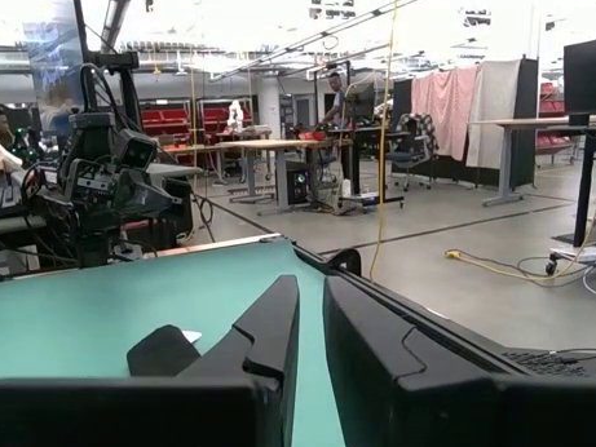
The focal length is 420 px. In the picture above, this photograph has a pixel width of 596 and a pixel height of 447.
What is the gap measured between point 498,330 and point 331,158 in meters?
3.11

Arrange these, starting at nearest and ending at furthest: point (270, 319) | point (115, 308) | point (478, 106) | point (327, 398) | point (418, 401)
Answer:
1. point (418, 401)
2. point (270, 319)
3. point (327, 398)
4. point (115, 308)
5. point (478, 106)

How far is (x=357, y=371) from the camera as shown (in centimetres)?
7.8

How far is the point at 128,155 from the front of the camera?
582 mm

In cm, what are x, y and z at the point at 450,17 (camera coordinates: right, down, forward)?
(191.1, -260.0, 540.3)

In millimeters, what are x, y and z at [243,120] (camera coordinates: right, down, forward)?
(-705, -1316, 5344)

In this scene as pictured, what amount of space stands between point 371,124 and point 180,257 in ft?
14.43

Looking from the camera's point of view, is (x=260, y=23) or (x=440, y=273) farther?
(x=260, y=23)

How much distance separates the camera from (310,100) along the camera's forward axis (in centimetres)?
557.9

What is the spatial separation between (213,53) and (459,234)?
11.616 ft

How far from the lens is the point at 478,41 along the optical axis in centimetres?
552.8

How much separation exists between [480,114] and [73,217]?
493.2 cm

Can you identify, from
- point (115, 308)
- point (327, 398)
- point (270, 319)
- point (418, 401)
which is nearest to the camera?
point (418, 401)

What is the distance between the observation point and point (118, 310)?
57.3 cm

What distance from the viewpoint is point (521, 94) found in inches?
184.81

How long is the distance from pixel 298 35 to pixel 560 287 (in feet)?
13.56

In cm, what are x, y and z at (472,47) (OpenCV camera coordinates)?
(223.9, -227.8, 555.4)

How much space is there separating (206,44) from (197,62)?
240mm

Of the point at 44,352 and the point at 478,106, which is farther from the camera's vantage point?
the point at 478,106

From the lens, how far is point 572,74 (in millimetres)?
2721

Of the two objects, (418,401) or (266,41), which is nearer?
(418,401)

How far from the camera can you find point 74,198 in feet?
2.12

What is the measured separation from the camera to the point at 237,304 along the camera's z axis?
1.949ft
